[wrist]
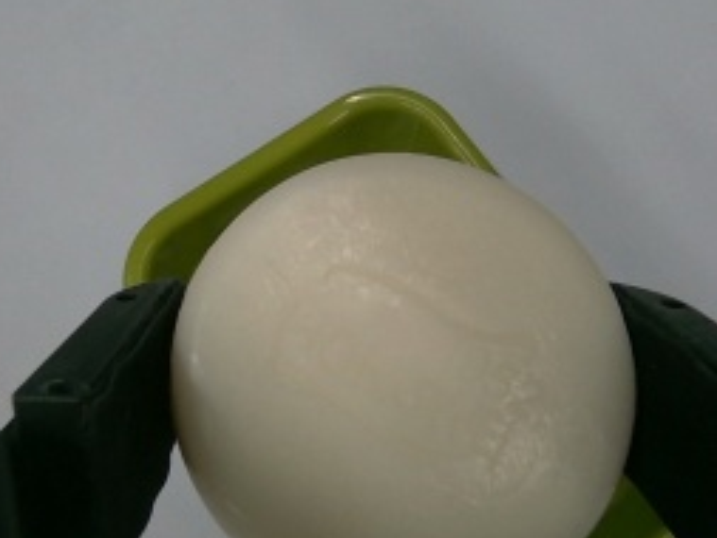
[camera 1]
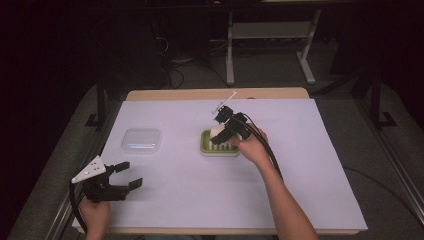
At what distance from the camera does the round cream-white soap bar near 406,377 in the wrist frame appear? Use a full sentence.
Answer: The round cream-white soap bar near 406,377 in the wrist frame appears at a camera distance of 0.071 m.
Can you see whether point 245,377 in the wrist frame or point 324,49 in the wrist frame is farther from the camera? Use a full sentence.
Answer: Of point 245,377 in the wrist frame and point 324,49 in the wrist frame, the one with the larger depth is point 324,49 in the wrist frame.
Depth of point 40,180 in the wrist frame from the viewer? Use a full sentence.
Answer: The distance from the camera to point 40,180 in the wrist frame is 0.189 m.
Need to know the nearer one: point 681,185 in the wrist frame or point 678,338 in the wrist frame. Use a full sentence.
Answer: Out of point 681,185 in the wrist frame and point 678,338 in the wrist frame, closest to the camera is point 678,338 in the wrist frame.
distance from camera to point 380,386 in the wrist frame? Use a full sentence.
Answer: The estimated depth of point 380,386 in the wrist frame from the camera is 0.071 m.
